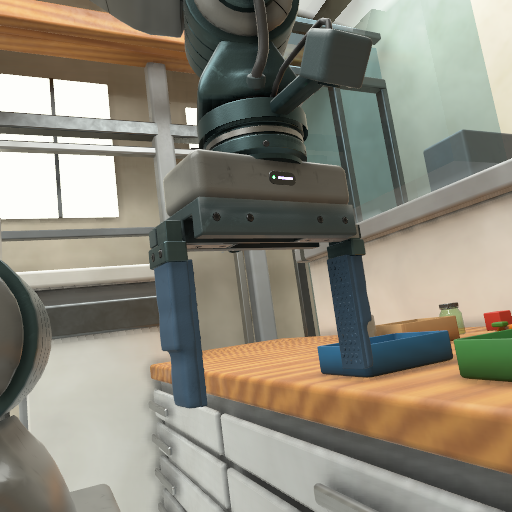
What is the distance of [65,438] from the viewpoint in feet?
5.382

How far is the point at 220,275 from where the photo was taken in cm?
405.5

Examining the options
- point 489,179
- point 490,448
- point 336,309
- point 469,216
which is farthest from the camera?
point 469,216

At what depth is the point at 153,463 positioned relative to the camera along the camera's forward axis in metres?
1.748

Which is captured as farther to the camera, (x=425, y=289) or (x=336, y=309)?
(x=425, y=289)

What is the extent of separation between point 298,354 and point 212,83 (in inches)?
44.98

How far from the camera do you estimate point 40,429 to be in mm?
1613

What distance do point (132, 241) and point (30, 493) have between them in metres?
3.682

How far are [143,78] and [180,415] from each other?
353.7 cm

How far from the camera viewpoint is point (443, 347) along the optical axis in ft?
2.472

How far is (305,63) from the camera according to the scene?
0.692ft

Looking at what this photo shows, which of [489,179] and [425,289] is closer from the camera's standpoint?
[489,179]

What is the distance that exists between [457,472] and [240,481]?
62.1 cm

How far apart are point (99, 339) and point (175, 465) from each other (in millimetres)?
558

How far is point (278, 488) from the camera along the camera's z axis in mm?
824

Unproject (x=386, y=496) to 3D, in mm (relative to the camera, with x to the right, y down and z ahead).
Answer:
(162, 299, 551)

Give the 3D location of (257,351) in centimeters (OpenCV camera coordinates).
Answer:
(0.6, 37.2, 173.1)

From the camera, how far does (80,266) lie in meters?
3.574

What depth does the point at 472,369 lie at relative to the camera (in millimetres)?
555

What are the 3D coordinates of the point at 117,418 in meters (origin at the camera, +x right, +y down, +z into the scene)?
(-0.538, 0.631, 1.726)

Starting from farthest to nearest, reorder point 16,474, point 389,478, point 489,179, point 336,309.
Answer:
point 489,179 → point 389,478 → point 336,309 → point 16,474

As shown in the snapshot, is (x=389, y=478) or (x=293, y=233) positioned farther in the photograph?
(x=389, y=478)

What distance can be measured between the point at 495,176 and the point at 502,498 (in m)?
1.112
